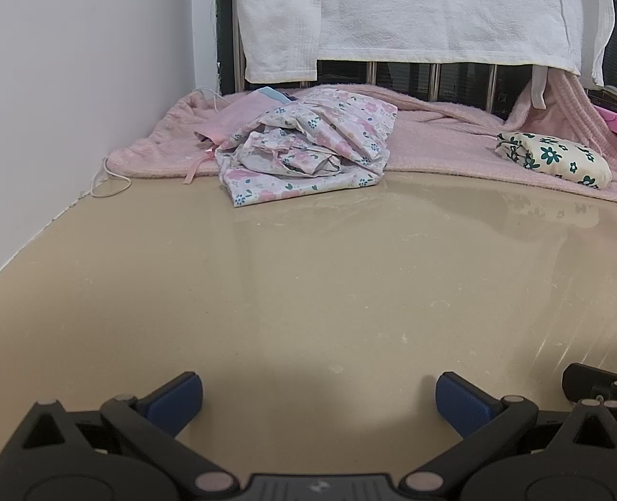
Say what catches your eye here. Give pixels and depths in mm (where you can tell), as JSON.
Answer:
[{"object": "pink fleece blanket", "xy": [441, 142], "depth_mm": 483}, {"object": "white wall", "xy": [56, 89], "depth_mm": 303}, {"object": "thin white cord", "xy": [105, 182]}, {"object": "white towel", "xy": [408, 3], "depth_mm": 510}, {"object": "beige tabletop", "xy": [321, 272], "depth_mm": 224}]

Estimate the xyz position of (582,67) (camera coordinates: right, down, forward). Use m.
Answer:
(0.550, -0.401, 0.493)

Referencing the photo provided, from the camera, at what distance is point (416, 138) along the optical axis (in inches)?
18.85

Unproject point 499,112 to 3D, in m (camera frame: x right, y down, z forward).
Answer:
(0.405, -0.311, 0.649)

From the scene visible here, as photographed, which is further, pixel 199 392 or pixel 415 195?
pixel 415 195

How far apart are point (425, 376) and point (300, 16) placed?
0.595m

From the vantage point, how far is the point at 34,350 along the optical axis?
0.160m

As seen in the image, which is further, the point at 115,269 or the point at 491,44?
the point at 491,44

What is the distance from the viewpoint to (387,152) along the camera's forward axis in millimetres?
370

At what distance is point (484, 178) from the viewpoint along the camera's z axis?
15.50 inches

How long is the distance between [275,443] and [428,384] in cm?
7.3

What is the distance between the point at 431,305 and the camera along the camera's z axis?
195mm

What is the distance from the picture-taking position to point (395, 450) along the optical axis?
119 mm

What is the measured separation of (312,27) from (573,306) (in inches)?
22.38

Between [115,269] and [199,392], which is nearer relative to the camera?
[199,392]

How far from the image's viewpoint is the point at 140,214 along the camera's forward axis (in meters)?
0.313

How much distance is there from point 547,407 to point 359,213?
0.213 m

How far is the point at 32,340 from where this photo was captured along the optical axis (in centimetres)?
16.6
